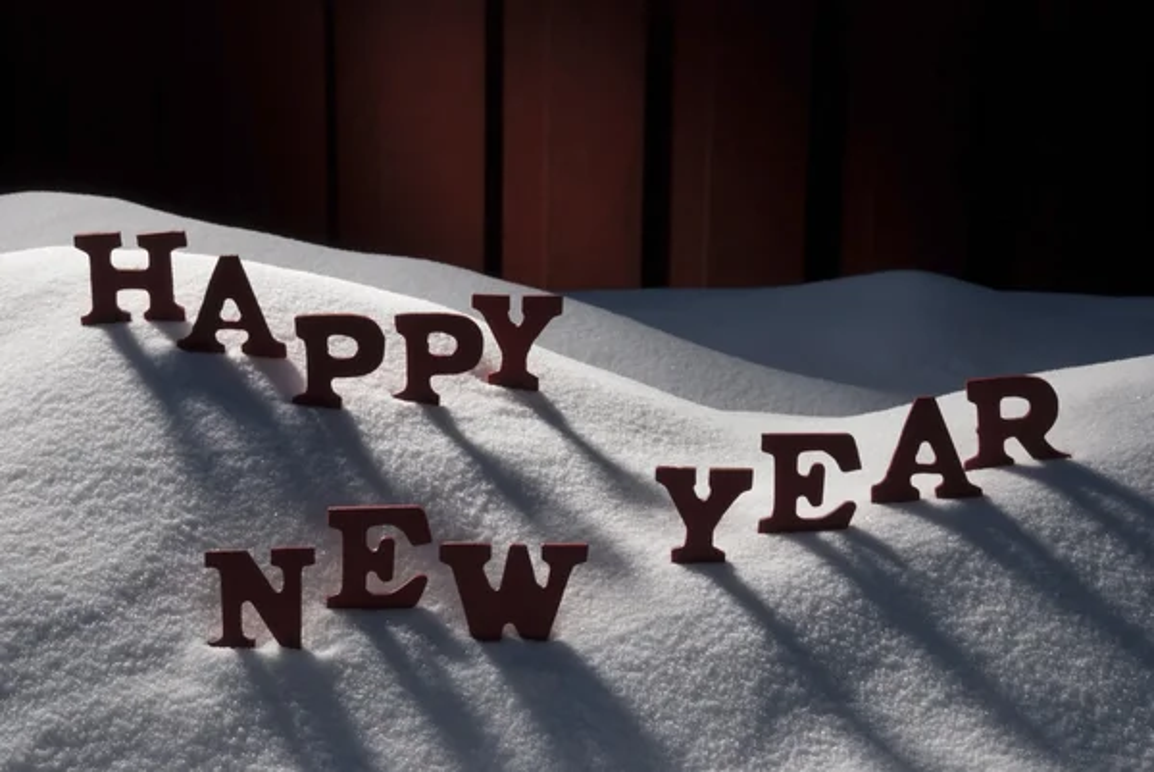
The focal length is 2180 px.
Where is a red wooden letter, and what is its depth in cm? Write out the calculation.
Position in the image: (512, 588)
Edge pixels: (458, 590), (564, 586)
Size in pixels = √((564 − 458)² + (590 − 586)²) = 106 px
True size ≈ 5.4 cm
Distance = focal length × true size / size in pixels = 2180 × 5.4 / 106 = 111.1 cm
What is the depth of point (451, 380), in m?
1.292
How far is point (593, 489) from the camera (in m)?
1.213
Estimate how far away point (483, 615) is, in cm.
111.3
